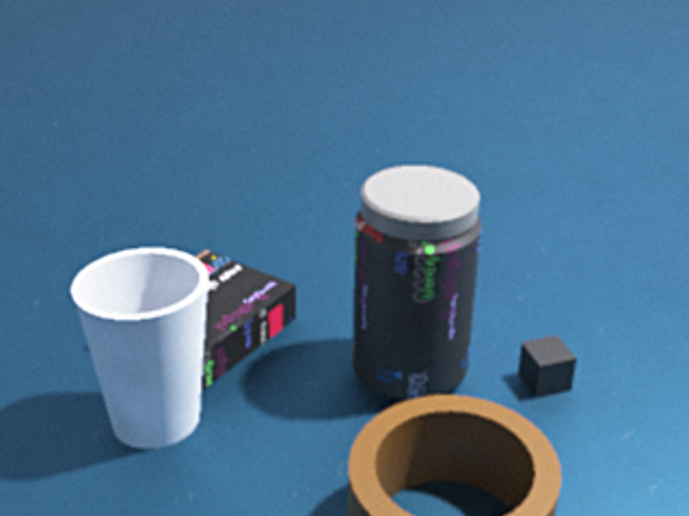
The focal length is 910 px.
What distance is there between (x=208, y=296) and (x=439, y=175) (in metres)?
0.171

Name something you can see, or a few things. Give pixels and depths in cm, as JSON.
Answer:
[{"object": "cup", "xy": [145, 346], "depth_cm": 46.8}, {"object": "jar", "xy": [415, 281], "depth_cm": 49.4}, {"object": "block", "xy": [547, 365], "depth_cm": 53.4}]

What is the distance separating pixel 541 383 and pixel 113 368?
0.242 meters

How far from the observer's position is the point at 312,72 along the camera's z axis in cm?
102.7

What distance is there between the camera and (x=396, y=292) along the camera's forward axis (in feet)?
1.641

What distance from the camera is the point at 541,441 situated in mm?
444

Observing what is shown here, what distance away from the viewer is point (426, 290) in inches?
19.55

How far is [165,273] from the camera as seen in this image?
515 millimetres

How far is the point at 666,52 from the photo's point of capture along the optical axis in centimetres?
112.6

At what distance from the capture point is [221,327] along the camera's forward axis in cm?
56.1

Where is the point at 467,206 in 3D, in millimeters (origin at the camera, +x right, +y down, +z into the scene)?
(67, -28, 489)

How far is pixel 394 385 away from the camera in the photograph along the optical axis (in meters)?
0.533

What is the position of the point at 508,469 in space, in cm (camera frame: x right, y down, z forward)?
(8.4, 10.8, 46.3)
